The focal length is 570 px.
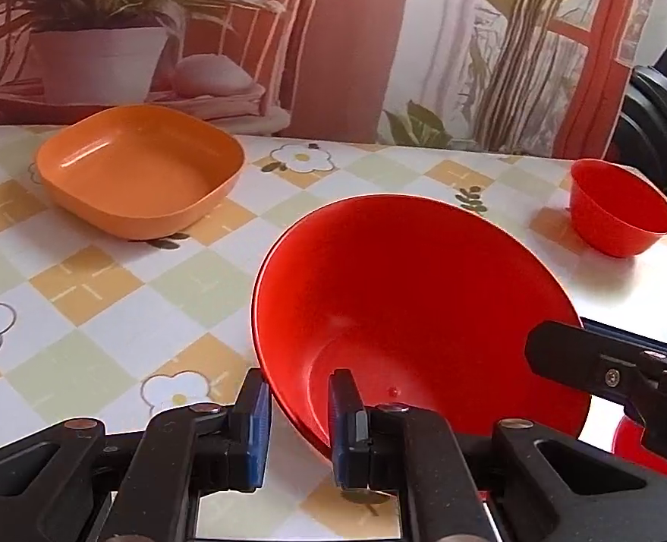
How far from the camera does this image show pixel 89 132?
1.434ft

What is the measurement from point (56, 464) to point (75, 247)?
12.98 inches

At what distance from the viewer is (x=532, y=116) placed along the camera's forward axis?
753 millimetres

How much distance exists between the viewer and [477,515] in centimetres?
6.9

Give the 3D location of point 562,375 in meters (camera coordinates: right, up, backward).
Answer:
(0.079, -0.036, -0.182)

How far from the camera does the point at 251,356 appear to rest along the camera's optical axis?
339mm

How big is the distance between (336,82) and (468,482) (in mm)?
621

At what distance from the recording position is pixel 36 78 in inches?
20.28

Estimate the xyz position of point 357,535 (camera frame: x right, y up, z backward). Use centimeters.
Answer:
(1.4, -13.5, -26.8)

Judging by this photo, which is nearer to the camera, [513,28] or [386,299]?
[386,299]

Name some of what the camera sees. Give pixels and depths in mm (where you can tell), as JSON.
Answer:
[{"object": "large red bowl", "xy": [413, 312], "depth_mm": 224}, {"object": "orange square dish", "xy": [140, 179], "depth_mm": 435}, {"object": "small red bowl", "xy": [620, 209]}]

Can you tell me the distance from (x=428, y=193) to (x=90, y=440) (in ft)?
1.495

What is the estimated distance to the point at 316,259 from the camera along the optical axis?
207 millimetres

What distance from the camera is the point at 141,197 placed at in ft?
1.380

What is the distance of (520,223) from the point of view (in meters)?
0.507

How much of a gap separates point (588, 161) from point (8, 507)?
22.47 inches

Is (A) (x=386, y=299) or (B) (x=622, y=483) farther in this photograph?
(A) (x=386, y=299)

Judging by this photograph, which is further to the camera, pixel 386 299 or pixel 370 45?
pixel 370 45
